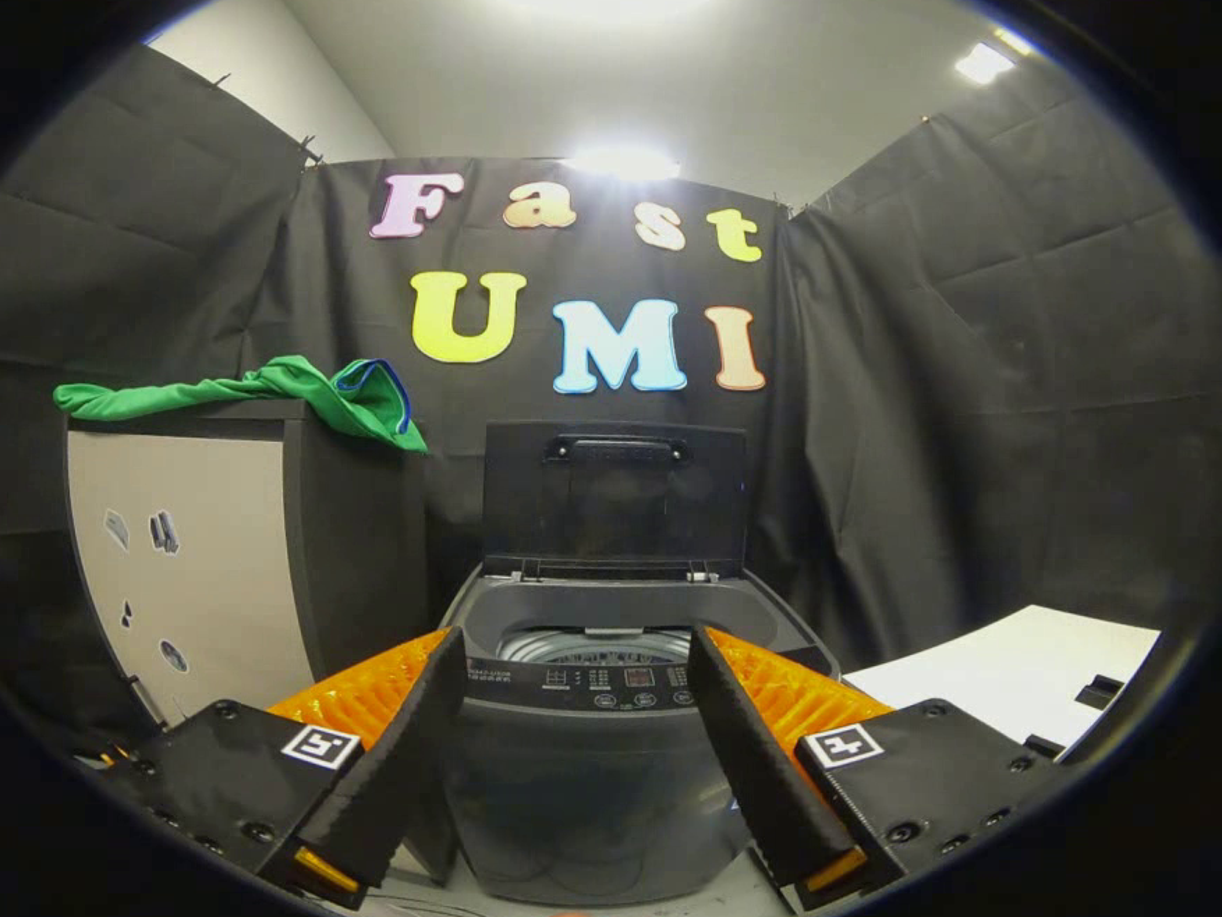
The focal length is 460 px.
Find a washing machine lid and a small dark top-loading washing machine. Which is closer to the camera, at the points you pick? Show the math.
Washing machine lid: at (615, 496), depth ≈ 56.9 cm
Small dark top-loading washing machine: at (571, 786), depth ≈ 25.0 cm
Comparison: 25.0 < 56.9
Closer to the camera: small dark top-loading washing machine
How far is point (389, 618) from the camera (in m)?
0.419
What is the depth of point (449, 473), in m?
1.060
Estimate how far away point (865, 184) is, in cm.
96.3
